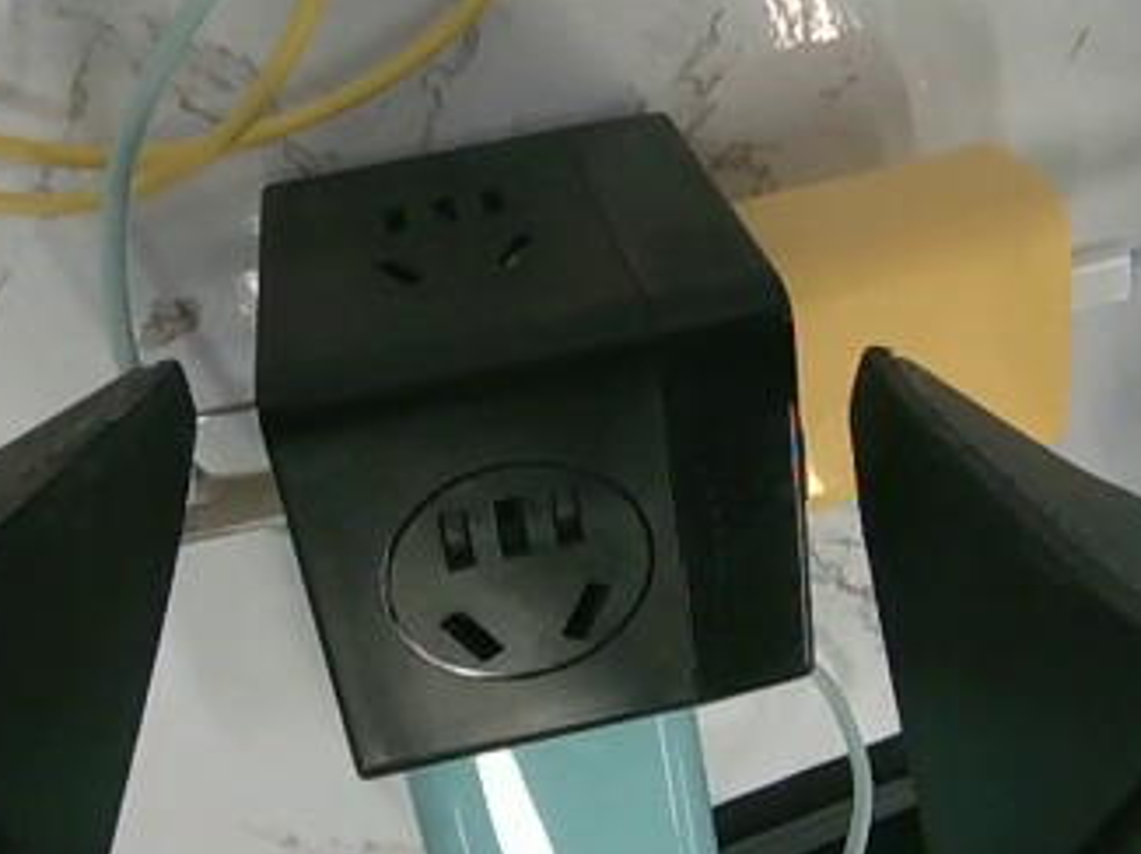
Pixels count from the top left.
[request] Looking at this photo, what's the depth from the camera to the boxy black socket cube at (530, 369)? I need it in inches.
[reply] Its depth is about 5.8 inches.
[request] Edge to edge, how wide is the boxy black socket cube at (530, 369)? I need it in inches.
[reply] Maybe 2.2 inches.
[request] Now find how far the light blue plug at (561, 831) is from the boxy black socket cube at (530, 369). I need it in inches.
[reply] roughly 3.1 inches
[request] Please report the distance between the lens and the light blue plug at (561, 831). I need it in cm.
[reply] 18.7 centimetres, roughly.
